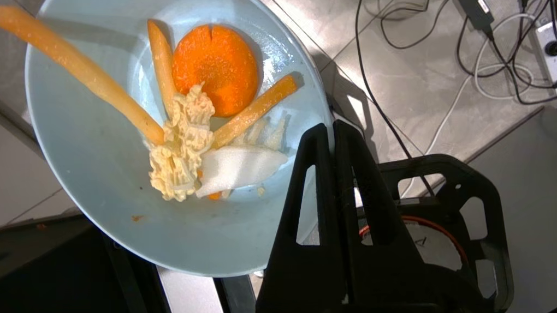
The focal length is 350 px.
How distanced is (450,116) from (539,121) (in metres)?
0.245

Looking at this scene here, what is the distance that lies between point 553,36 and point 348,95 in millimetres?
590

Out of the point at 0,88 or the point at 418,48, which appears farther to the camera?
the point at 0,88

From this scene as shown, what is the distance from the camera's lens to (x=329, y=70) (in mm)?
1078

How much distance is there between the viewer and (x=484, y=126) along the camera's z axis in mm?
1063

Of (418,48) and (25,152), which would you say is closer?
(418,48)

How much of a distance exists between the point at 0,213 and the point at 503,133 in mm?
1573

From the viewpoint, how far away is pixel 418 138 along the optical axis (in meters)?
1.115

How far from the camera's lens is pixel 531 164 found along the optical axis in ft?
2.852

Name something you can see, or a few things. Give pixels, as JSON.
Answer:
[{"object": "light-blue dish", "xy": [115, 196]}, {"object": "scraps", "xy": [214, 77]}]

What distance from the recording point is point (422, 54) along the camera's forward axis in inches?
39.80

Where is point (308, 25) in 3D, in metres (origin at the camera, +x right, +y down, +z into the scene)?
(0.093, -0.395, 1.039)

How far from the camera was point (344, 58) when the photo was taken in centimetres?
105.6

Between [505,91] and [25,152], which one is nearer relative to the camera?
[505,91]

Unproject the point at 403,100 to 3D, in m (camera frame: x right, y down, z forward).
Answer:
(0.396, -0.179, 1.075)

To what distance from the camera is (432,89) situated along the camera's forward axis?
1.045 meters

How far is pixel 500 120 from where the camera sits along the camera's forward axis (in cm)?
104.6

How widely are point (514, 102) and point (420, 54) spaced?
329mm
